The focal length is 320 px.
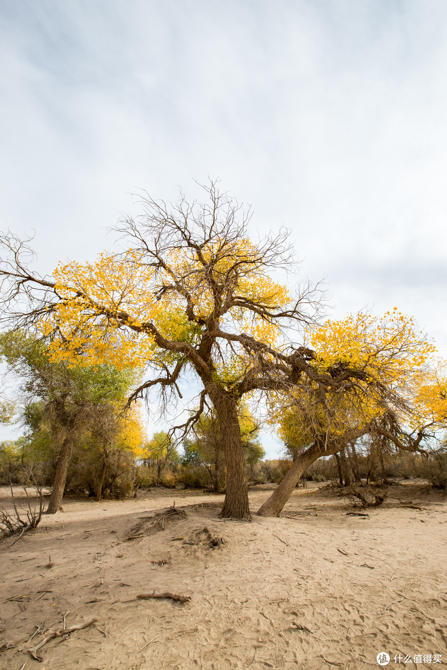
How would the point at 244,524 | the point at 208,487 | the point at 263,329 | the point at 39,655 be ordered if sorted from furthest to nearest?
the point at 208,487 → the point at 263,329 → the point at 244,524 → the point at 39,655

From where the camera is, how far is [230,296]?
8219mm

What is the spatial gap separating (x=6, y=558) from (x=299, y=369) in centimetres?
692

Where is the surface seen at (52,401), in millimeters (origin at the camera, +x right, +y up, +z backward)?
(-7079, -2754, -13180)

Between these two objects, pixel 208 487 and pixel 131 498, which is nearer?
pixel 131 498

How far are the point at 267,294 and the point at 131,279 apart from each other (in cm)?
381

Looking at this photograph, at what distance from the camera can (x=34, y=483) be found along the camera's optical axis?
262 inches

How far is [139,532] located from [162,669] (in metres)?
4.20

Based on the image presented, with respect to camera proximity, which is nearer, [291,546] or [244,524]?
[291,546]

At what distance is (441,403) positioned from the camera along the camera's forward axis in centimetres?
1159

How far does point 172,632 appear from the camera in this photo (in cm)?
314

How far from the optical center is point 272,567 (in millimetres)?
4688

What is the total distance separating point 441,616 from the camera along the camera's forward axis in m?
3.24

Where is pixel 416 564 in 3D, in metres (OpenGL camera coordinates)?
(2.88, -3.42, -4.73)

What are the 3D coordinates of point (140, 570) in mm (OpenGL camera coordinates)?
(-1203, -3442, -4633)

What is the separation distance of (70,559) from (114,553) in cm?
70

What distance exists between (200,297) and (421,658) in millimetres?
7200

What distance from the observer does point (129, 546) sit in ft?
19.0

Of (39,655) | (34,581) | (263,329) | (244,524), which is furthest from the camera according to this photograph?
(263,329)

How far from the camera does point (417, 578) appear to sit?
13.5ft

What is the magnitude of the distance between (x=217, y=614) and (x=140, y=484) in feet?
71.7

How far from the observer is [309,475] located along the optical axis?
2731 centimetres

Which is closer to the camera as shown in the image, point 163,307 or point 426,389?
point 163,307
